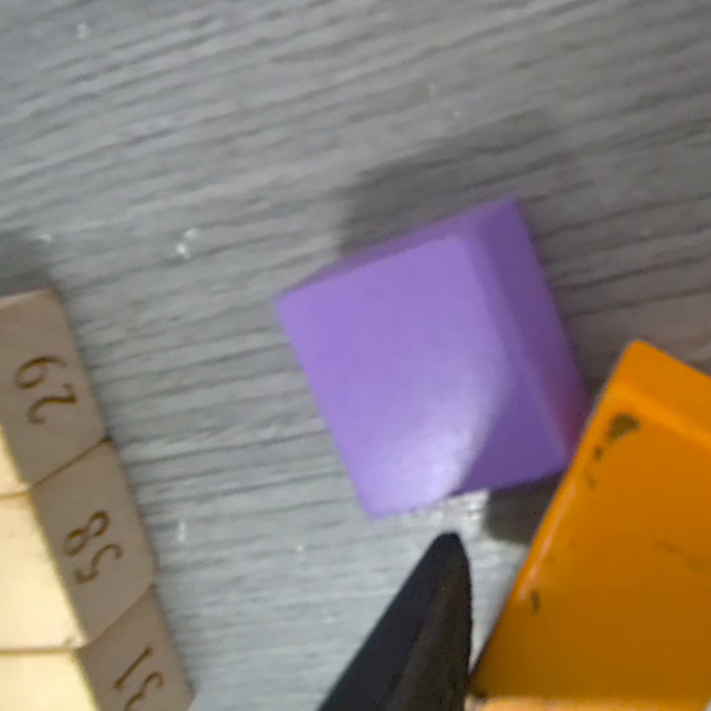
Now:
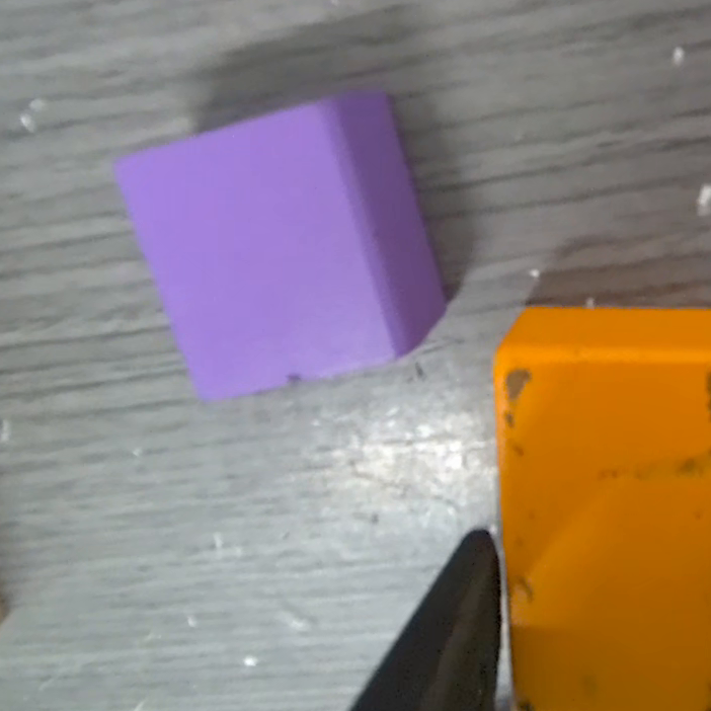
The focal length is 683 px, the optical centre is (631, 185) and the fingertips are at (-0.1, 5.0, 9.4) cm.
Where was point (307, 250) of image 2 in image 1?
[454, 368]
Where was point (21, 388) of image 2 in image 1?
[193, 492]
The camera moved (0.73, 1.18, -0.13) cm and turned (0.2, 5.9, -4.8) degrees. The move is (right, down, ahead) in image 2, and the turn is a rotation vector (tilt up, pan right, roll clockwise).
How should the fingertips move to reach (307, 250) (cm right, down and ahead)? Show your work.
Same point in image 1: (454, 368)
Lens distortion: small
Without the rotation = (454, 368) rotated by (-0.2, -5.9, 4.8) degrees = (361, 358)
Disparity in y = 358 - 250 = 108 px
Pixels from centre = 358 - 185 = 173 px
Depth = (focal length * move down - pixels from centre * move ahead) / disparity = (683 * 1.18 - 173 * (-0.13)) / 108 = (805.94 - (-22.49)) / 108 = 828.43 / 108 = 7.7 cm
Right of the camera = (x - centre x) * depth / focal length = (307 - 631) * 7.7 / 683 = -3.7 cm
Down from the camera = (y - centre y) * depth / focal length = (250 - 185) * 7.7 / 683 = 0.7 cm
From the fingertips = (right, down, depth) - fingertips = (-3.7, 0.7, 7.7) - (-0.1, 5.0, 9.4) = (-3.6, -4.3, -1.7) cm
Would the fingertips close on that exact spot? no
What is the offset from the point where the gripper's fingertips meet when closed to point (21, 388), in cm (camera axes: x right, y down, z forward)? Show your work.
Same point in image 1: (193, 492)
Lens distortion: small
Without the rotation = (193, 492) rotated by (-0.2, -5.9, 4.8) degrees = (58, 475)
Disparity in y = 475 - 388 = 87 px
Pixels from centre = 475 - 185 = 290 px
Depth = (focal length * move down - pixels from centre * move ahead) / disparity = (683 * 1.18 - 290 * (-0.13)) / 87 = (805.94 - (-37.7)) / 87 = 843.64 / 87 = 9.7 cm
Right of the camera: about -8.7 cm
Down from the camera: about 2.7 cm
From the fingertips = (right, down, depth) - fingertips = (-8.7, 2.7, 9.7) - (-0.1, 5.0, 9.4) = (-8.6, -2.3, 0.3) cm
Would the fingertips close on that exact spot? no
